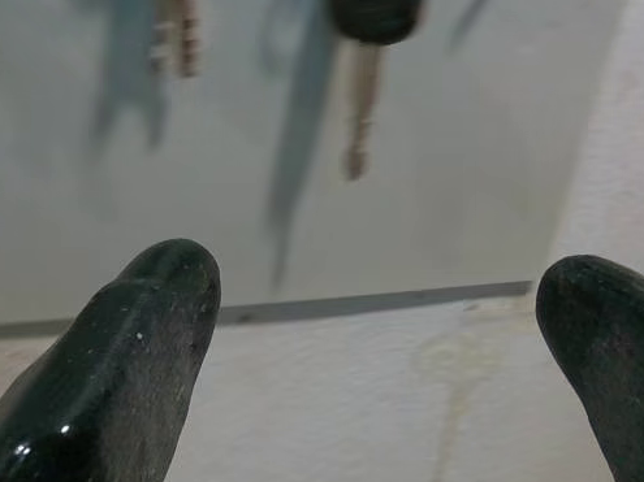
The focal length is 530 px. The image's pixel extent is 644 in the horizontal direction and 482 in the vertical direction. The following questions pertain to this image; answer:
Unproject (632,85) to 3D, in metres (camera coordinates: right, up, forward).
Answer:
(0.140, 0.070, 0.229)

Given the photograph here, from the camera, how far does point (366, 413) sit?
0.859 ft

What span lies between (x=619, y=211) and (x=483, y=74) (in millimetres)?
122

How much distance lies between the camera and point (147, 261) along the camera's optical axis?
0.291ft

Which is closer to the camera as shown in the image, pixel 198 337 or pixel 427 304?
pixel 198 337

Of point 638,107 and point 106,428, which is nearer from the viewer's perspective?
point 106,428

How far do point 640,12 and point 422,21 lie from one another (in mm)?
107

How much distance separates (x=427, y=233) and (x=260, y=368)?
0.298ft

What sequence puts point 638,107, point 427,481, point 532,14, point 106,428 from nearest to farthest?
1. point 106,428
2. point 532,14
3. point 638,107
4. point 427,481

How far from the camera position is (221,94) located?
0.557ft

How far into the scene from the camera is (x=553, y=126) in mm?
220

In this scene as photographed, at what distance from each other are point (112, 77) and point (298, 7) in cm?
6.1

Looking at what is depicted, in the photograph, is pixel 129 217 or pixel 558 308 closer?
pixel 558 308

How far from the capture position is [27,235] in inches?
6.75

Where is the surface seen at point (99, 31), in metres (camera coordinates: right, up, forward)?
(-0.063, 0.060, 0.151)

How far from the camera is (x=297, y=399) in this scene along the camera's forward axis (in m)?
0.24

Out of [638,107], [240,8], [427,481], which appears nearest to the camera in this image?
[240,8]

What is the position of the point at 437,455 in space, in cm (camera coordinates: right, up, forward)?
(6.5, -12.0, 29.7)

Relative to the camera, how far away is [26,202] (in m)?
0.17

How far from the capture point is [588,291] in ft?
0.28

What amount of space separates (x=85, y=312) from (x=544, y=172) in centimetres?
20.8

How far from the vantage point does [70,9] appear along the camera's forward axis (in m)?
0.15

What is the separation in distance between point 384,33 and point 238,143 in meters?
0.06
